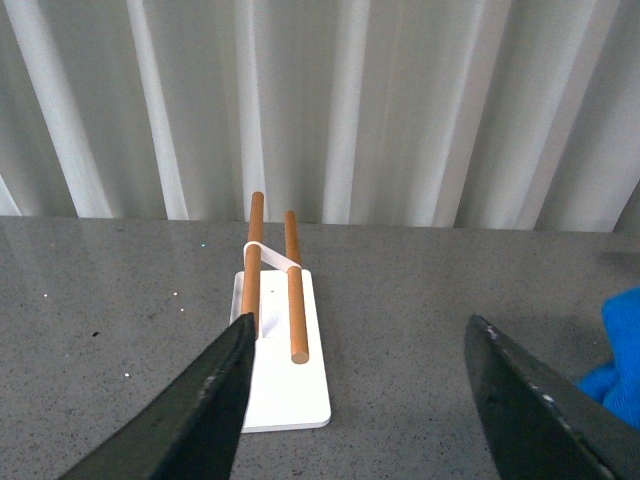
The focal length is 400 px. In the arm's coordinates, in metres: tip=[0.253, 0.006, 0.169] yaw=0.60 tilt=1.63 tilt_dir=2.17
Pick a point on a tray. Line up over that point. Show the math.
Tray: pixel (285, 391)
Where the gripper would land: below the image
Gap right in the image ≈ -0.036 m
Gap up in the image ≈ 0.224 m
Image right, in the arm's axes = (cos(yaw), sin(yaw)) = (cos(0.60), sin(0.60)) = (0.825, 0.565)
Image up, in the arm's axes = (-sin(yaw), cos(yaw)) = (-0.565, 0.825)
Move = gap right × image right + gap up × image up = -0.036 × (0.825, 0.565) + 0.224 × (-0.565, 0.825) = (-0.156, 0.164) m
Target = tip + move = (0.253, 0.006) + (-0.156, 0.164) = (0.097, 0.170) m
Distance to move = √((-0.156)² + 0.164²) = 0.226 m
Lined up already (within 0.02 m)? 0.226 ≥ 0.02, so no
